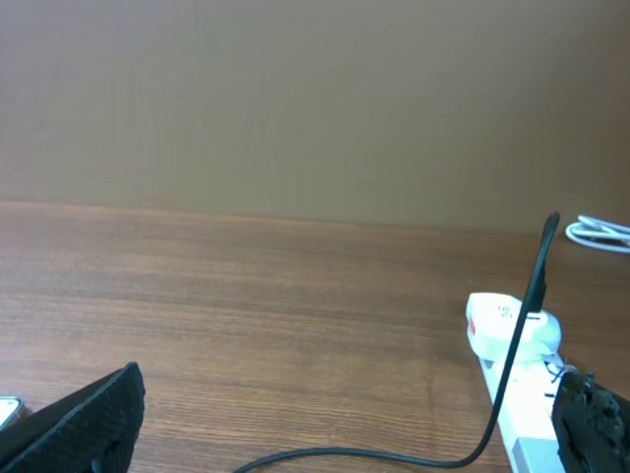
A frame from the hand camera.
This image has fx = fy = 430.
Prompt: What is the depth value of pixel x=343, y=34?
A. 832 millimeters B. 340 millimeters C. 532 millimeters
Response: C. 532 millimeters

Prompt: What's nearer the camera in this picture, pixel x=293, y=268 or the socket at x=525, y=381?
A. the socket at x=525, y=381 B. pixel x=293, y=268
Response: A. the socket at x=525, y=381

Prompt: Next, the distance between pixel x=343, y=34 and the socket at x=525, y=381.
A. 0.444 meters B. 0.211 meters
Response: A. 0.444 meters

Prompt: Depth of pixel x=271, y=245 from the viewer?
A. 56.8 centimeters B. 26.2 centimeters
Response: A. 56.8 centimeters

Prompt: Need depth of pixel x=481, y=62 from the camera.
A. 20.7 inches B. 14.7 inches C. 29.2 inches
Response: A. 20.7 inches

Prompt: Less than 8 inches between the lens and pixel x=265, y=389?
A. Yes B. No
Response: B. No

